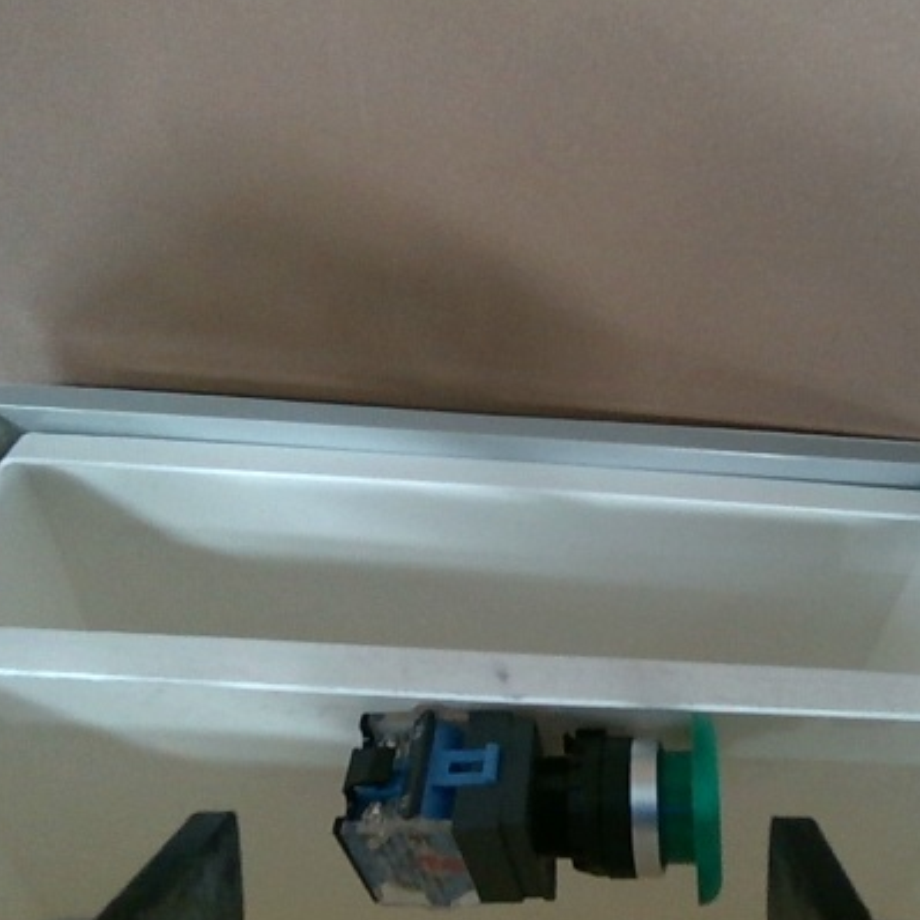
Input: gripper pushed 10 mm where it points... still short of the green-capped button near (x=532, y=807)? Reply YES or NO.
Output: YES
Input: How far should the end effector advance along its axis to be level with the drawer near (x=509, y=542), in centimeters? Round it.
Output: 9 cm
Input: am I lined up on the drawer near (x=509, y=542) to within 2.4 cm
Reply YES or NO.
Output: NO
